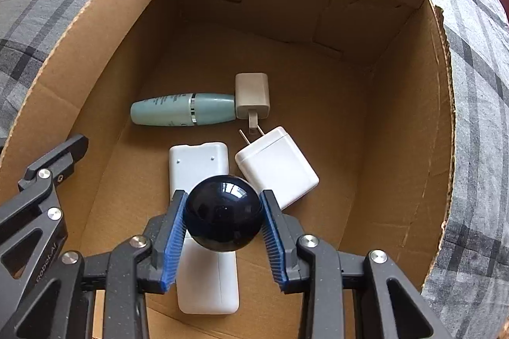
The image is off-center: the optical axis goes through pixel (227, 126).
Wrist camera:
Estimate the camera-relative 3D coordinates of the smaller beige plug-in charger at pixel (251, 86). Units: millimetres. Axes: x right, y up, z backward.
20, 38, -179
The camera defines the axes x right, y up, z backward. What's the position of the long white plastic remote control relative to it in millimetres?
-13, -104, -145
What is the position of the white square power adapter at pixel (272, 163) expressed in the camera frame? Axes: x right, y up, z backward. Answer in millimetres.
32, -19, -159
